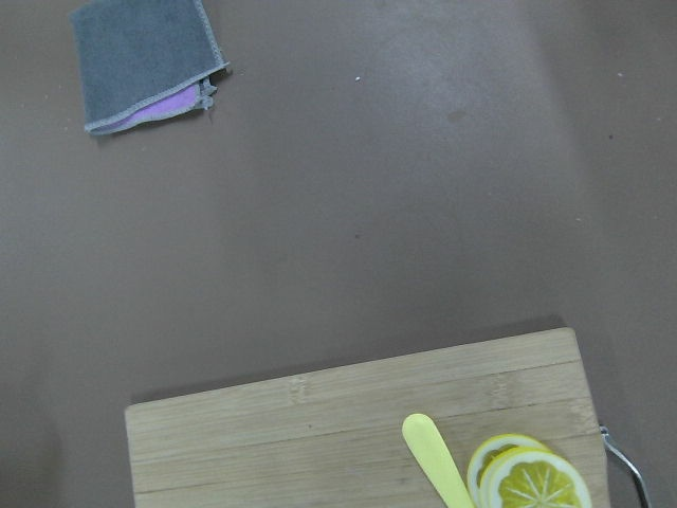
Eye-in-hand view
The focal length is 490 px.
### Say the depth of the point at (x=197, y=253). Use millimetres.
roughly 394 millimetres

### Can you measure the point at (x=296, y=246) to the point at (x=197, y=253) in millimetres?
roughly 84 millimetres

### Distance from camera to the point at (x=91, y=439): does it exceed 200 millimetres? Write 1 for yes and 0 for no.
1

### The point at (x=91, y=439) to the point at (x=159, y=232), how far in millimetres?
roughly 177 millimetres

### Which is farther from the spot the photo was taken from, the point at (x=377, y=382) or the point at (x=61, y=201)?
the point at (x=61, y=201)

